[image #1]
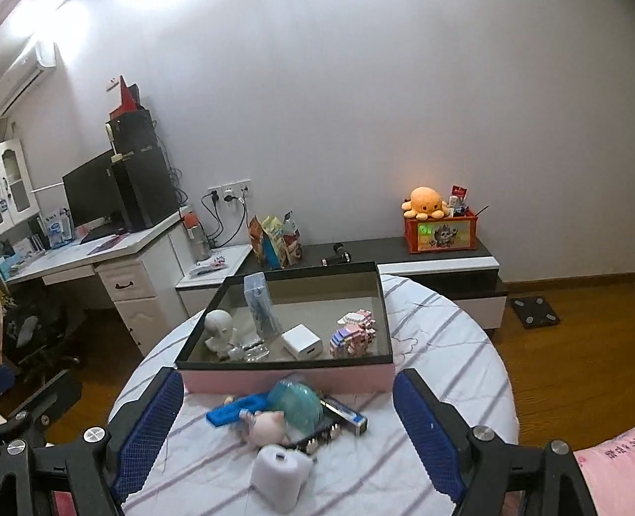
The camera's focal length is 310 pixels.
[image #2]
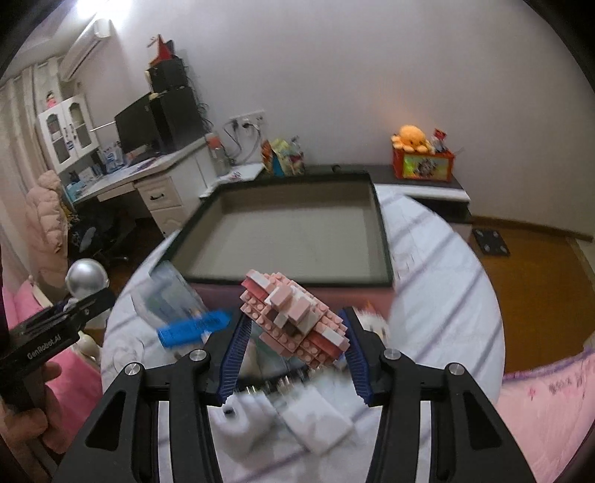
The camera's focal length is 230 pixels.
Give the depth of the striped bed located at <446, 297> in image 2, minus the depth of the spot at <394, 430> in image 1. -0.069 m.
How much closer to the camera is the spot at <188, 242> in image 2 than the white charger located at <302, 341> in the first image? 0.081 m.
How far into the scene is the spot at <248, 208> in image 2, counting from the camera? 0.422 m.
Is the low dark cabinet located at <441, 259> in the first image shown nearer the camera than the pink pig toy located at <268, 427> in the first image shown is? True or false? False.
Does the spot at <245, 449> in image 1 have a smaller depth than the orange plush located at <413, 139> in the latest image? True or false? True.
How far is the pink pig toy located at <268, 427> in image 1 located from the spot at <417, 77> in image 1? 1.451 m.
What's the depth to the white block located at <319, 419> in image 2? 0.151 m.
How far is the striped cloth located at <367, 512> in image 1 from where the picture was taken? 0.199 m.
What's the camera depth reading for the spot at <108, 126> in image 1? 1.086 m.
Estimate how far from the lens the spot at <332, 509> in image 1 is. 0.207 m.
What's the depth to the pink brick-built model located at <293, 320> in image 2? 0.087 m.
